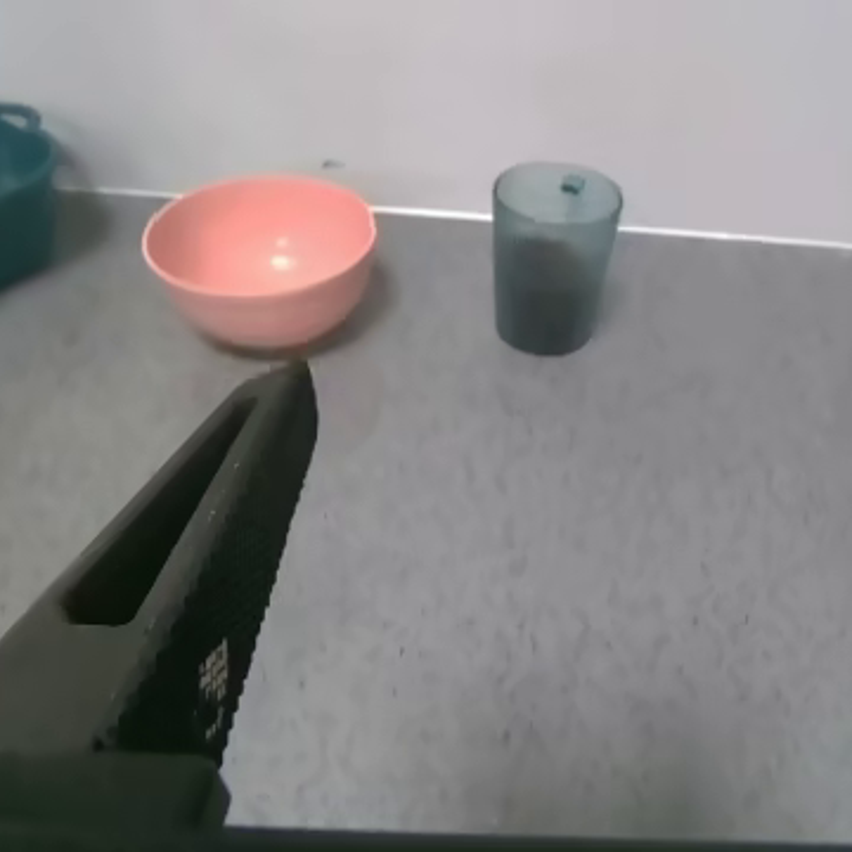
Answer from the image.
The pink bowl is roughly 14.2 centimeters across.
